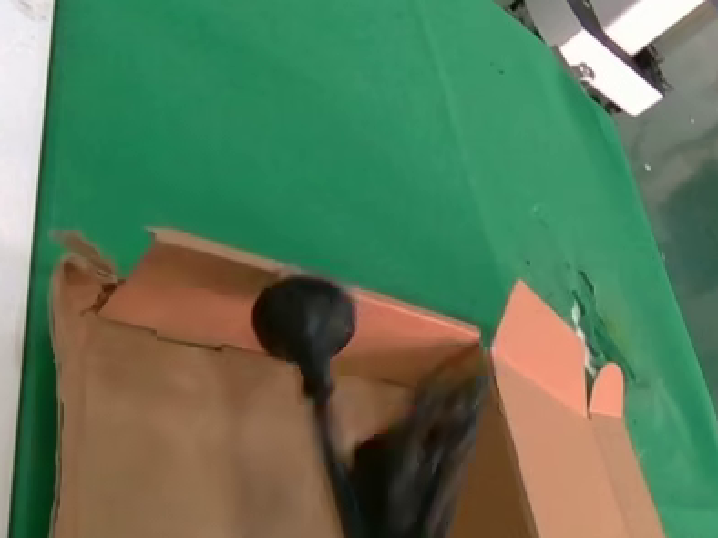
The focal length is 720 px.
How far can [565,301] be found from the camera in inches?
21.29

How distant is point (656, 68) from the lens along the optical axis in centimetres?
303.6

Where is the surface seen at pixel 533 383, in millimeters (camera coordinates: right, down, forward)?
(97, 64, 395)

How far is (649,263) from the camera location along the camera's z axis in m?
0.691

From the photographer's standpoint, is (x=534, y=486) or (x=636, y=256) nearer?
(x=534, y=486)

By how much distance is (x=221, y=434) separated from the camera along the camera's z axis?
0.276 meters

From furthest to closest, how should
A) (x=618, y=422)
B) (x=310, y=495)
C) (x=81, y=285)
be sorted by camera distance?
(x=618, y=422)
(x=310, y=495)
(x=81, y=285)

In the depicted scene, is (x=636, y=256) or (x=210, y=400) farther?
(x=636, y=256)

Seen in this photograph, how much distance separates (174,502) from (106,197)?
132 millimetres

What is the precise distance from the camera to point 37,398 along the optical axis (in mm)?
242

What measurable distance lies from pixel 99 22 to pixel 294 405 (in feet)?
0.683

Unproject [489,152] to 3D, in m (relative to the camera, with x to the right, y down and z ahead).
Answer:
(0.104, -0.093, 0.581)

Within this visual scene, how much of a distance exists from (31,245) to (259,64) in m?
0.200

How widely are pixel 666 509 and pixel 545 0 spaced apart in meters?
2.574

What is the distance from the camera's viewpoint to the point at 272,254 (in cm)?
35.1

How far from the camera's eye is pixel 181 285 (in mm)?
258

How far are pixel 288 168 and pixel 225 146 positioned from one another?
41 mm

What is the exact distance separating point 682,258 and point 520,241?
118.79 inches

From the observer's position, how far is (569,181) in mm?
664

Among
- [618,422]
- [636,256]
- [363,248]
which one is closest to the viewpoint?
[363,248]

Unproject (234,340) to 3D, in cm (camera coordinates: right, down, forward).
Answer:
(-5.2, 3.0, 29.6)

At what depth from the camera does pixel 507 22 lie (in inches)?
30.52
